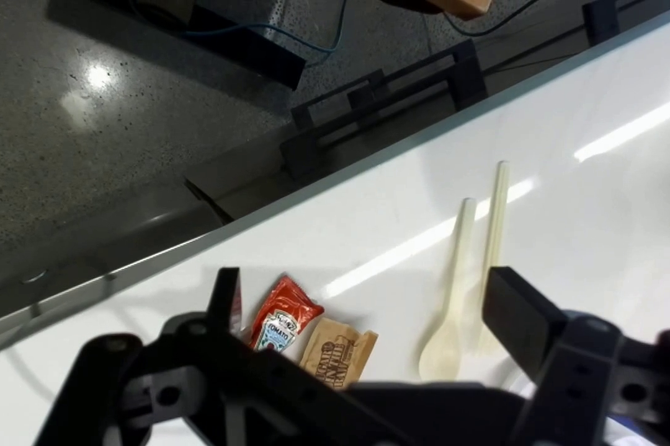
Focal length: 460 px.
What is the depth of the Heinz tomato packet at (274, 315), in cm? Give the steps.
True size ≈ 3.5 cm
Opposite edges: (262, 303), (297, 337)
Apparent size = √((297 − 262)² + (337 − 303)²) = 49 px
Depth = focal length × true size ÷ apparent size = 460 × 3.5 ÷ 49 = 32.9 cm
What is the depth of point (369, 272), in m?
0.333
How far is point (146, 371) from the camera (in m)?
0.108
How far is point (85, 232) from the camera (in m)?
1.029
